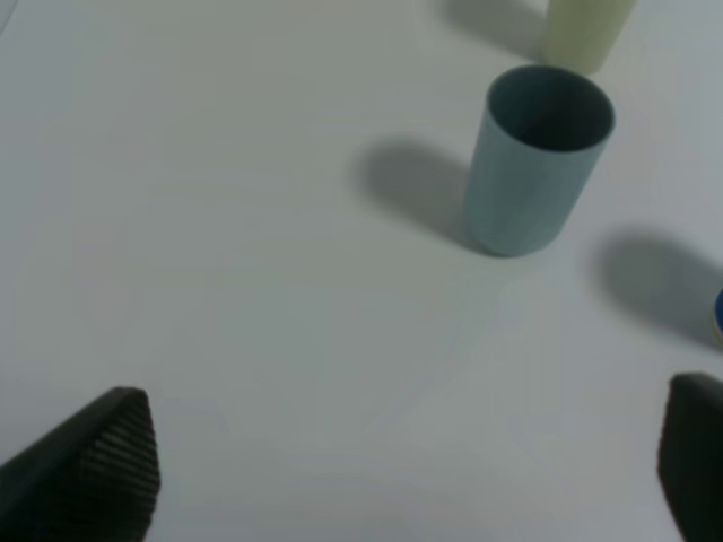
| camera depth of the teal cup (meters) | 0.345 |
| estimated depth of the point at (612, 435) (meters) | 0.344 |
